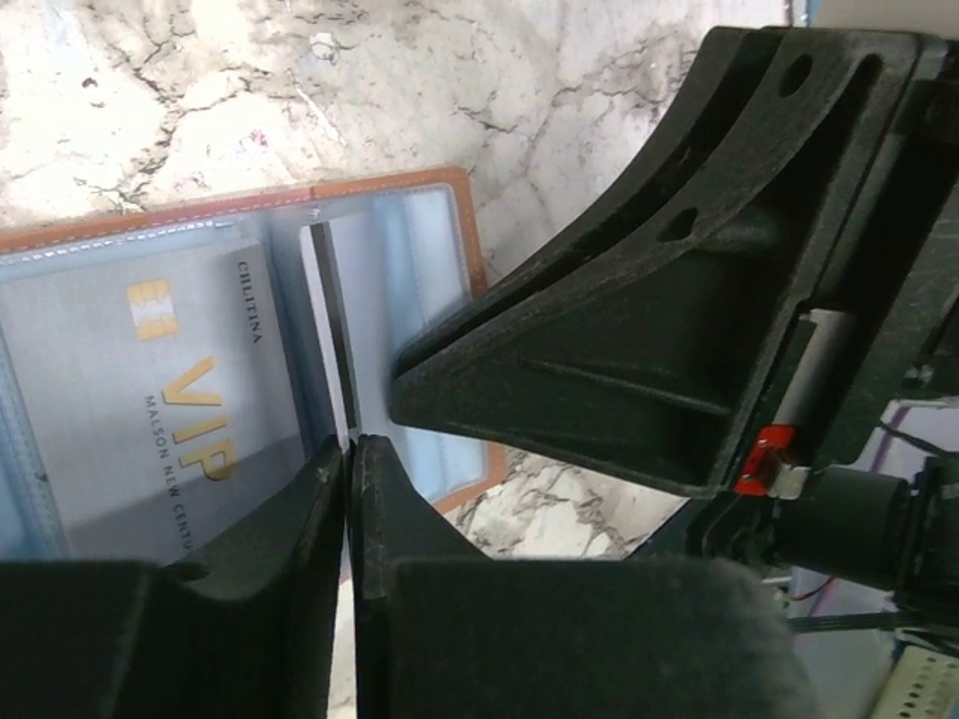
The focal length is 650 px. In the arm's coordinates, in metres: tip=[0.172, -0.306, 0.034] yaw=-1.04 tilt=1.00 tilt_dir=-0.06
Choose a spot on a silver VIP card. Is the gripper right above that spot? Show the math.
Silver VIP card: at (141, 337)
Where the gripper would land: (291, 432)
Gap right in the image ≈ -0.043 m
Gap up in the image ≈ 0.026 m
Image right, in the arm's axes = (cos(yaw), sin(yaw)) = (cos(-1.04), sin(-1.04)) = (0.506, -0.862)
Image up, in the arm's axes = (-sin(yaw), cos(yaw)) = (0.862, 0.506)
Move = gap right × image right + gap up × image up = -0.043 × (0.506, -0.862) + 0.026 × (0.862, 0.506) = (0.001, 0.050) m
Target = tip + move = (0.172, -0.306) + (0.001, 0.050) = (0.173, -0.256) m
Distance to move = √(0.001² + 0.050²) = 0.050 m
Lined up (within 0.02 m)? 0.050 ≥ 0.02, so no
